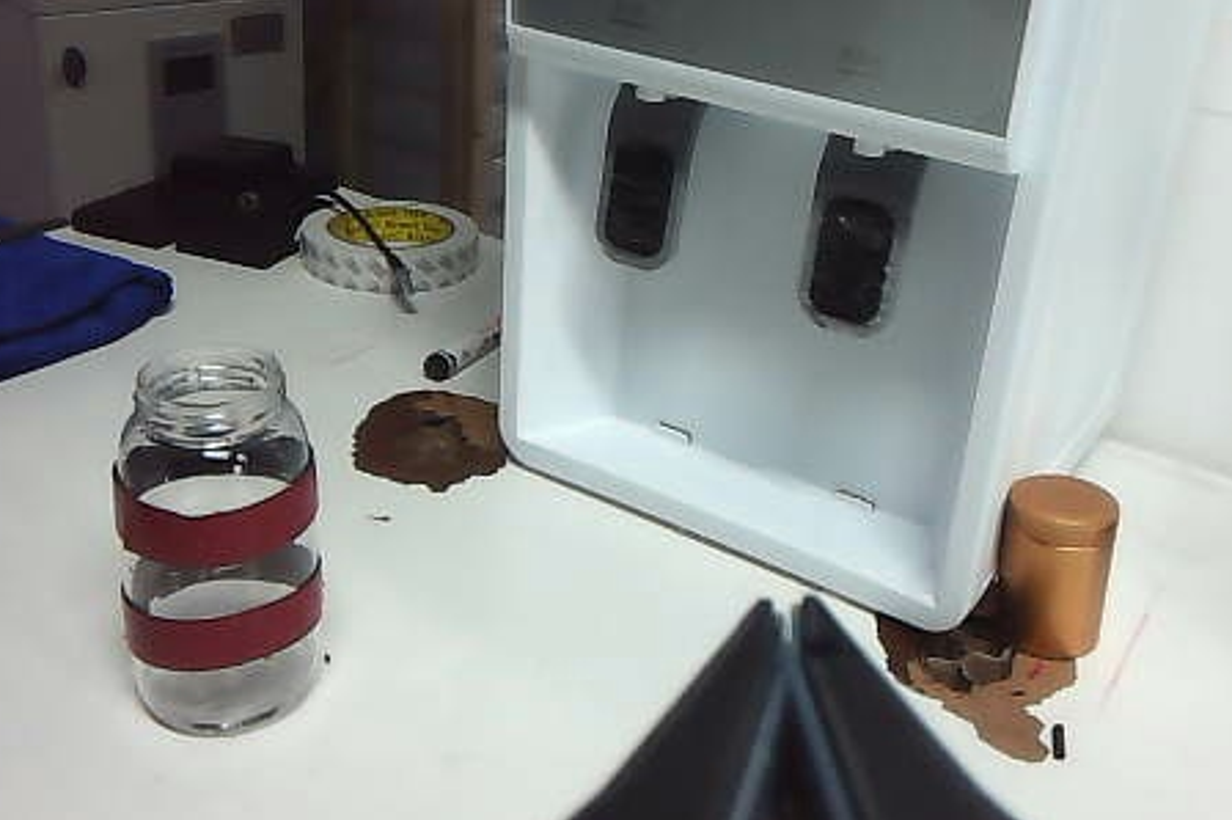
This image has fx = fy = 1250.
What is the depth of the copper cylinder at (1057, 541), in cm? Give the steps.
Real size ~ 7.8 cm
Opposite edges: (1038, 656), (1068, 477)
Size in the image = sqrt((1068 - 1038)**2 + (656 - 477)**2) = 181 px
Distance from the camera = focal length * real size / size in the image = 1250 * 7.8 / 181 = 53.9 cm
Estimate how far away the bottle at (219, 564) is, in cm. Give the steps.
Real size ~ 13.4 cm
Opposite edges: (206, 349), (230, 731)
Size in the image = sqrt((230 - 206)**2 + (731 - 349)**2) = 383 px
Distance from the camera = focal length * real size / size in the image = 1250 * 13.4 / 383 = 43.7 cm
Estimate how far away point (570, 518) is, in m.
0.59
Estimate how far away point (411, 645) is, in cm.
49.6
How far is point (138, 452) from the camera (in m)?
0.40
